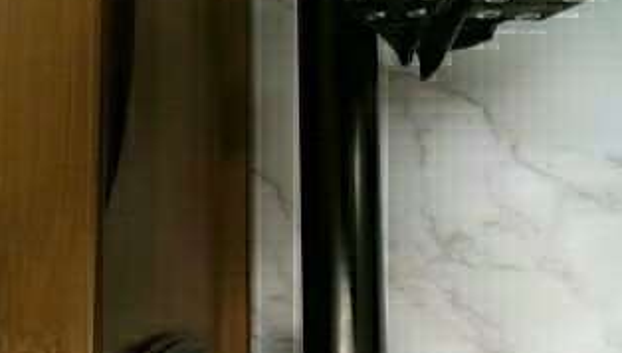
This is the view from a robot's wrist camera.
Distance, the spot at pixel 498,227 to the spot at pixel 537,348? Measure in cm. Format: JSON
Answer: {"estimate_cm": 5}
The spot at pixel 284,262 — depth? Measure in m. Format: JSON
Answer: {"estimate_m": 0.24}
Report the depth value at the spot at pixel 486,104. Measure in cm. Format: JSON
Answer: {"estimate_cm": 24}
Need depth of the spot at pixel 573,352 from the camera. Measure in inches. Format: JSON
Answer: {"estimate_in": 9}
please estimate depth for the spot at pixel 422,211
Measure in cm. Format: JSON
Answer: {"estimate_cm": 24}
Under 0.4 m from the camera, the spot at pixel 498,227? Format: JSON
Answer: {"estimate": true}
